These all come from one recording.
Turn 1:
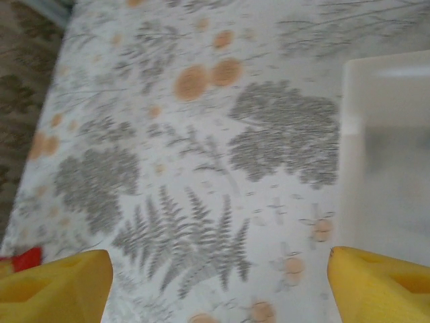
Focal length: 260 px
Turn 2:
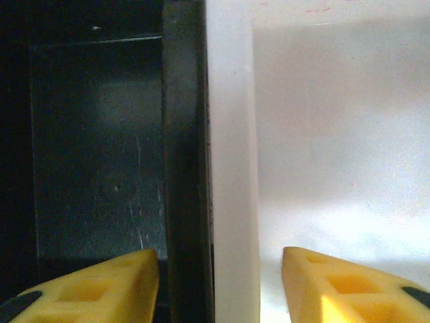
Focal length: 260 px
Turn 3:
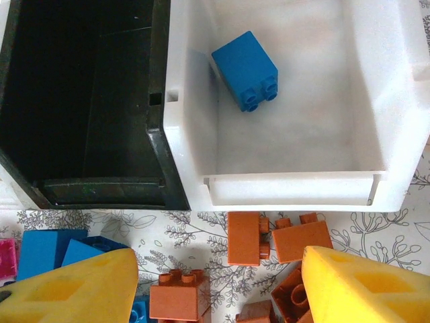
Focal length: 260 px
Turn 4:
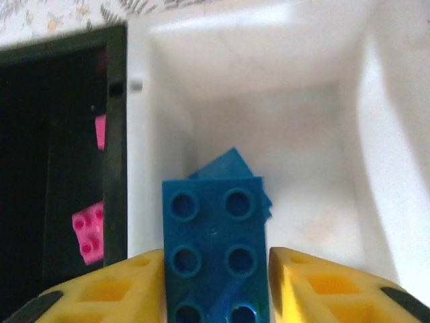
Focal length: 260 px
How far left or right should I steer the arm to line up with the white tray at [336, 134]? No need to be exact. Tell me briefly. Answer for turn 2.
6 cm to the right.
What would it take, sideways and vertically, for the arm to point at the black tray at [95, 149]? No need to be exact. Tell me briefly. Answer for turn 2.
Move 7 cm to the left and 2 cm up.
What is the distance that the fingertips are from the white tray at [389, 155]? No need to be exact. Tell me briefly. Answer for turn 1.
The fingertips are 15 cm from the white tray at [389, 155].
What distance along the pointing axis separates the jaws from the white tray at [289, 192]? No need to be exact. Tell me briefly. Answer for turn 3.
6 cm more.
